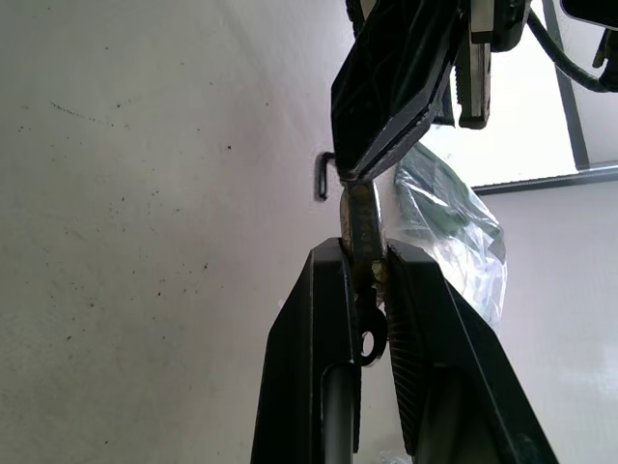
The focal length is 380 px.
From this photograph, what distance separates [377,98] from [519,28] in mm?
58

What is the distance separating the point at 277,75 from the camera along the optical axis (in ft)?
0.872

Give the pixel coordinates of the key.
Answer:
(371, 340)

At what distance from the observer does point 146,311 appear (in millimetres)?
146

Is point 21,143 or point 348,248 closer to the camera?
point 348,248

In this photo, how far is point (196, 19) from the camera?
0.640 feet

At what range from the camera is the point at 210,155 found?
19.5 centimetres

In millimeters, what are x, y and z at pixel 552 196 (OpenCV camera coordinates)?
(574, -80, 870)

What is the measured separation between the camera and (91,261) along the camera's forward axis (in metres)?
0.129

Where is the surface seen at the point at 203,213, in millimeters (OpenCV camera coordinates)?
(-49, -9, 184)

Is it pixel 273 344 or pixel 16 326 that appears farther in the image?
pixel 16 326

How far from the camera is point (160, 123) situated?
6.53 inches

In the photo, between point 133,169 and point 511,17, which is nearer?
point 511,17

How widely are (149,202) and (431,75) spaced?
0.115 metres

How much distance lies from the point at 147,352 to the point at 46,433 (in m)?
0.041

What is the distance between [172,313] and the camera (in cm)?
15.8

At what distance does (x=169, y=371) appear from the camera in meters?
0.153

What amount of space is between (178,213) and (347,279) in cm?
11.4
